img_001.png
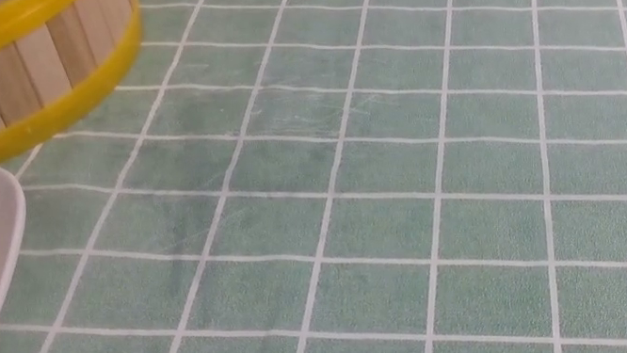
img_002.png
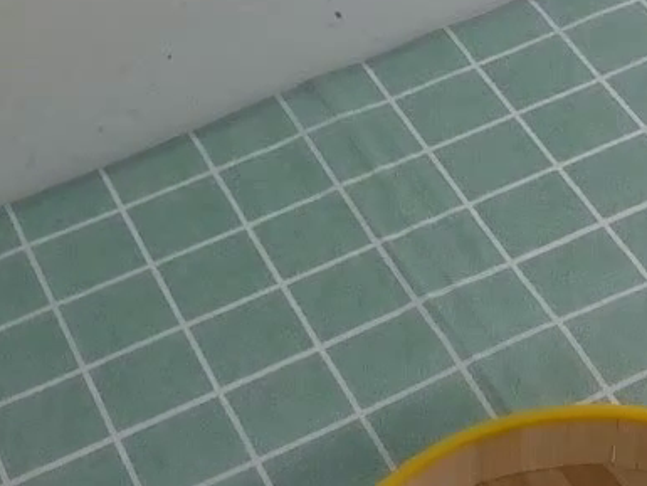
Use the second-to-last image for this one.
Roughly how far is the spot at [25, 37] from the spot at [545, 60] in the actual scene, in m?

Around 0.246 m

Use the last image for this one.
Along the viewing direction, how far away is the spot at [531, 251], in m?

Around 0.698 m

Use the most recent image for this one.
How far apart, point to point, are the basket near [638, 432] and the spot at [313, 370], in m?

Around 0.158 m

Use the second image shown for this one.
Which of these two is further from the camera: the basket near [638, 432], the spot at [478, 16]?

The spot at [478, 16]

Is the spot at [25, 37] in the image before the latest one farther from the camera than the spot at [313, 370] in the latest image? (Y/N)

N

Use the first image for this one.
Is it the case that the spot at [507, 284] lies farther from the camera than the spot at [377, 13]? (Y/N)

N

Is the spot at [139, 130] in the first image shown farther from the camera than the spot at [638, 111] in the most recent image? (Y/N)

N

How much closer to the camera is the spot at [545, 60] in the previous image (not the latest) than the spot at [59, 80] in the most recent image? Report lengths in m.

0.256 m

